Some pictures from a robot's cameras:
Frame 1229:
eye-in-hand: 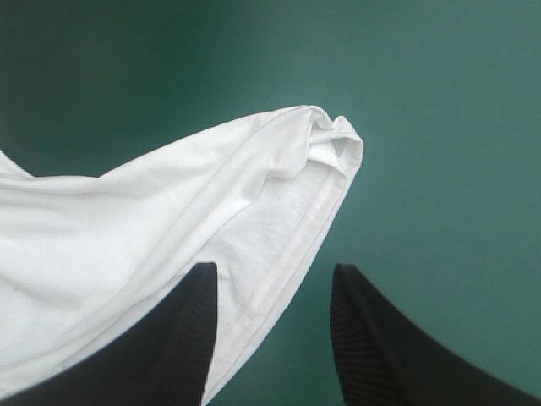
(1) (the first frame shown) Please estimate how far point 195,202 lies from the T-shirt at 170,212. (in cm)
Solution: 2.4
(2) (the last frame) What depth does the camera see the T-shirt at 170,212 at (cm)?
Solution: 35.2
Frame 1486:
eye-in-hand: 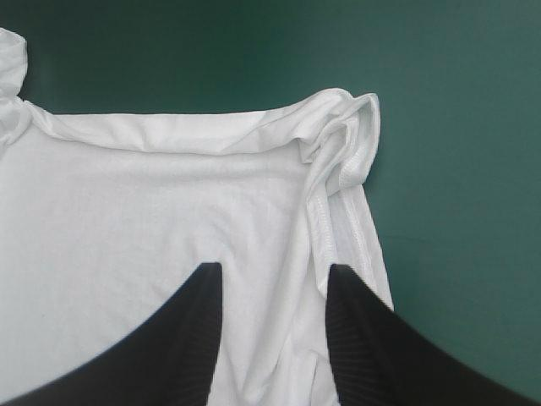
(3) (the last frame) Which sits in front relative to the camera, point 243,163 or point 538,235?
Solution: point 538,235
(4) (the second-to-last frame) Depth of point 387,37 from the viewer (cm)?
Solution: 37.5
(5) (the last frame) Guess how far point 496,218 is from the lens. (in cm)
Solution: 31.6
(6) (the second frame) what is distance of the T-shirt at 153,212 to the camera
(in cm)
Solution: 38.7
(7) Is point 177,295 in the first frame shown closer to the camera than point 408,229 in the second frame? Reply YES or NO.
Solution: YES
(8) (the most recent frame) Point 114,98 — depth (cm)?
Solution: 42.4
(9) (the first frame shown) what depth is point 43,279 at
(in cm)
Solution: 34.9
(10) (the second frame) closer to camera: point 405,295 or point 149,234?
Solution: point 405,295
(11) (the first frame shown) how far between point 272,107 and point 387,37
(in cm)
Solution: 12.1
